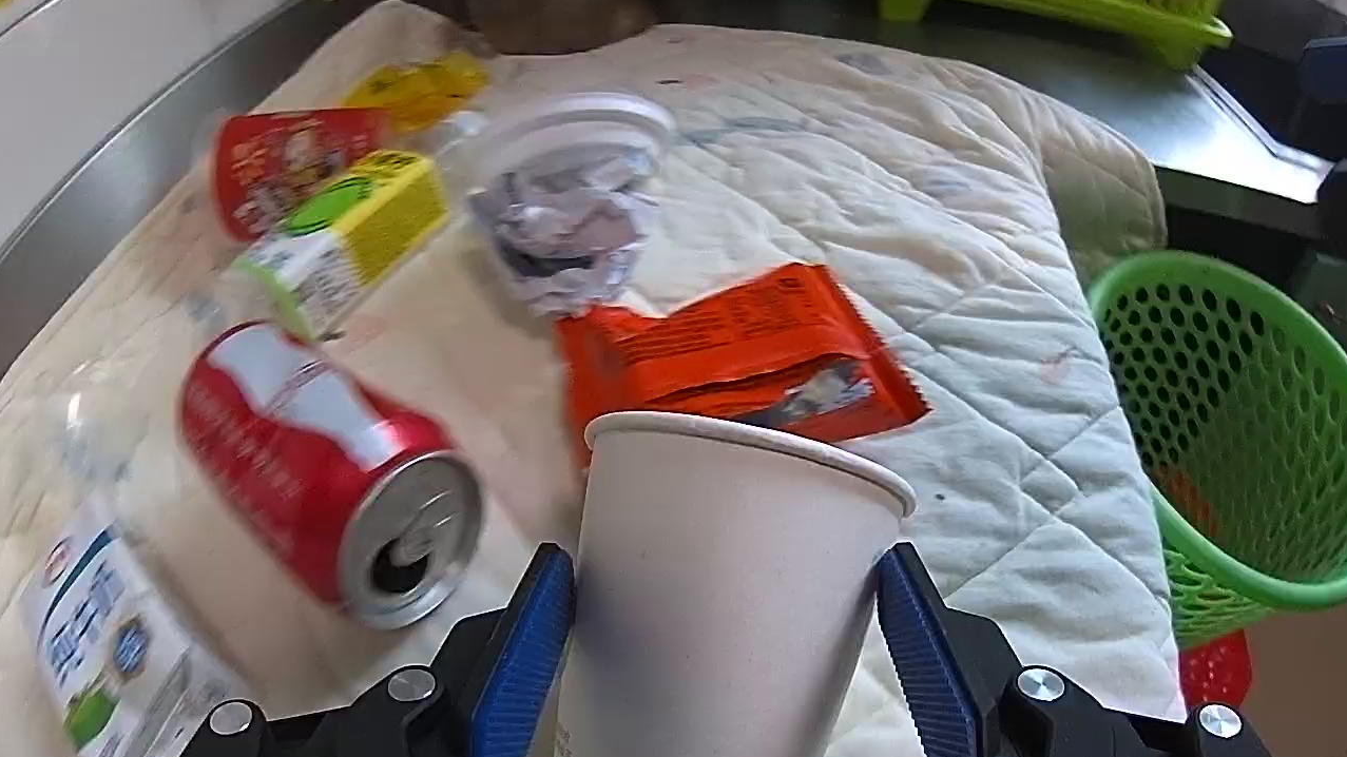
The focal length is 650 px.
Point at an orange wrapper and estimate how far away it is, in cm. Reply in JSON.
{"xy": [732, 354], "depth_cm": 20.0}
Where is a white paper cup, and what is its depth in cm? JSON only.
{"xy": [722, 639], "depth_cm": 10.2}
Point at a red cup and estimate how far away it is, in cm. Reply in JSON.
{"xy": [294, 165], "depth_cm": 28.0}
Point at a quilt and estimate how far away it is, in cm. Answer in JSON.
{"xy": [880, 154], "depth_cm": 32.6}
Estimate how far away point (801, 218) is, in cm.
29.1
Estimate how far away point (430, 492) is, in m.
0.16
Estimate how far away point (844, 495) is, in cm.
11.0
